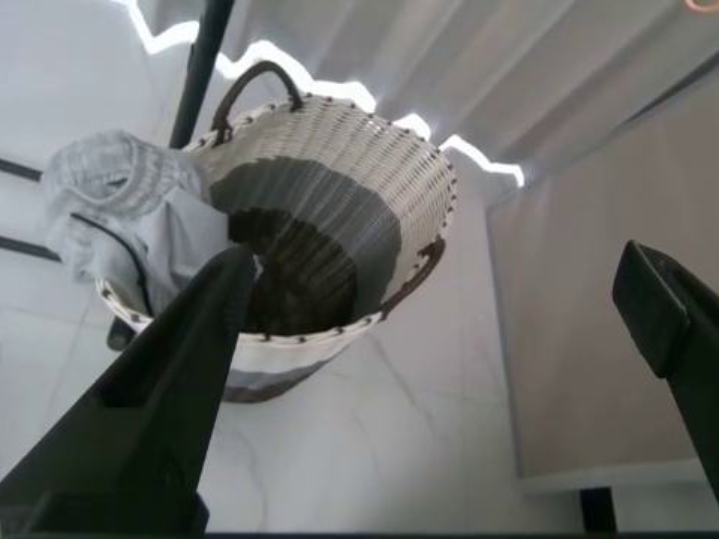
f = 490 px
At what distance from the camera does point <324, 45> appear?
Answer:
~1.25 m
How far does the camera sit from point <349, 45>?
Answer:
~1.25 m
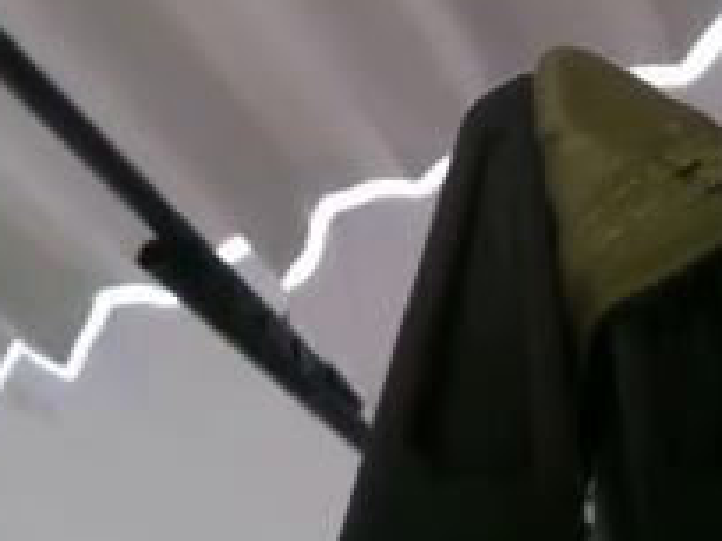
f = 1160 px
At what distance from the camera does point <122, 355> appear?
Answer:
~1.81 m
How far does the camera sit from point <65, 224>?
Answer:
~1.68 m
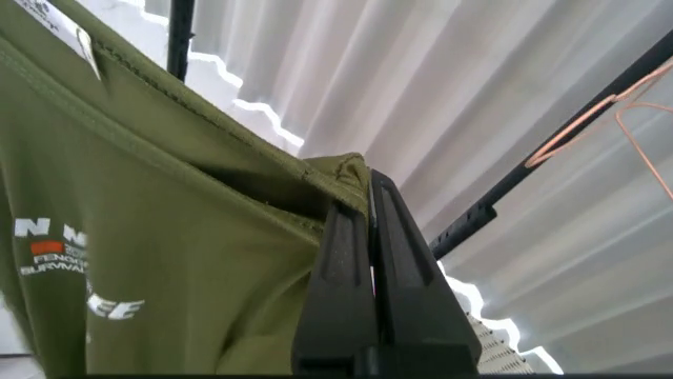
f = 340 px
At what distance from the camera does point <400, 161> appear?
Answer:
~1.34 m
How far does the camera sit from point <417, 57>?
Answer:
~1.13 m
